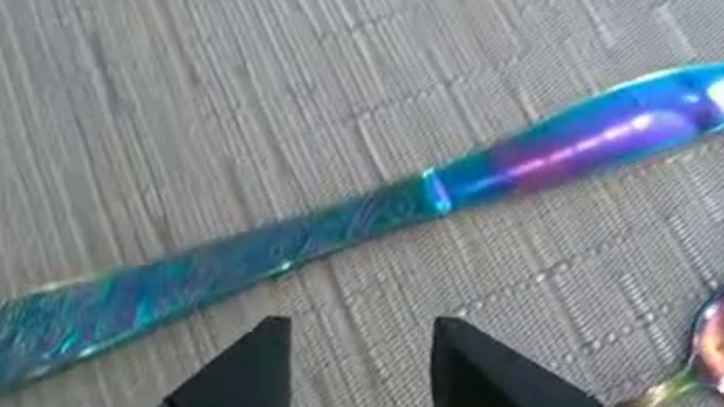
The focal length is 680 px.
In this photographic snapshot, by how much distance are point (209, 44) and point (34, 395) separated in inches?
3.85

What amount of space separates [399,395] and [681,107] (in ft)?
0.365

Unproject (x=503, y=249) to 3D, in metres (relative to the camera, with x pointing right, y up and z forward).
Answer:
(0.035, -0.012, 0.172)

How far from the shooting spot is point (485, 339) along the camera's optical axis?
0.097 m

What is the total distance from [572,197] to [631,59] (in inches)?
1.88

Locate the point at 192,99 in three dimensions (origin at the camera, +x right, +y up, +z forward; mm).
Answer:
(-44, 27, 175)

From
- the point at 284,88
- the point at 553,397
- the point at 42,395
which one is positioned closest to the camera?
the point at 553,397

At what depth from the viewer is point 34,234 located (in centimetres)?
15.6

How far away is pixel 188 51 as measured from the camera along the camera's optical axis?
0.590ft

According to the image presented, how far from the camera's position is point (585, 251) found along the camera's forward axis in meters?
0.175

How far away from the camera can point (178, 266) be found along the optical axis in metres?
0.158

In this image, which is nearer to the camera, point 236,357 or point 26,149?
point 236,357

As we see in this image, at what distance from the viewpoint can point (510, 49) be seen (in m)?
0.194

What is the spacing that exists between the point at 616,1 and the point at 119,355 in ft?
0.552

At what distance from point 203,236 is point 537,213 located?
0.277 ft

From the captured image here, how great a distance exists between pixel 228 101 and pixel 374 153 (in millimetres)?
40

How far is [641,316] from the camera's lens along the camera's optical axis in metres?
0.170

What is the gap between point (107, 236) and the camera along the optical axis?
159 millimetres

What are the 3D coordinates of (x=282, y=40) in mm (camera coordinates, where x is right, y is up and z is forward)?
(-22, 44, 185)

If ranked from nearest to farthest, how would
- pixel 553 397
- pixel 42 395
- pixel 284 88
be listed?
1. pixel 553 397
2. pixel 42 395
3. pixel 284 88

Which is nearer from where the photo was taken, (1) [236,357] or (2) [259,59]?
(1) [236,357]

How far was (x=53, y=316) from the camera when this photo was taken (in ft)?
0.491
